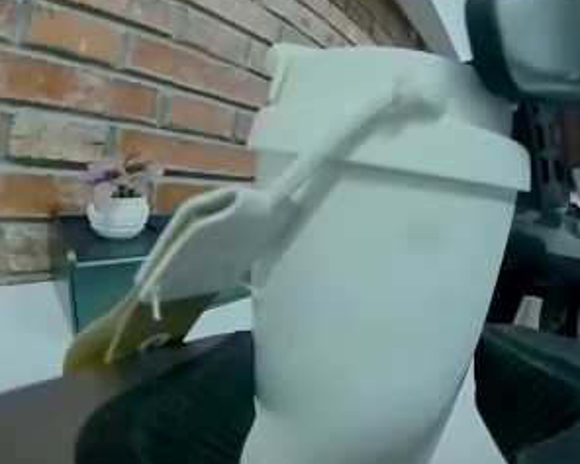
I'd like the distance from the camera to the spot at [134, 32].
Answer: 30.7 cm
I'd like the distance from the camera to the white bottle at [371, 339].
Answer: 6.2 cm
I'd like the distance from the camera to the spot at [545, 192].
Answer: 12.4 cm
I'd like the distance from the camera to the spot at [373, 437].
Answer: 7.1 cm
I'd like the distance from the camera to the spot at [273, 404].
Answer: 8.0 cm
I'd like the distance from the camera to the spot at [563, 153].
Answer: 11.3 cm
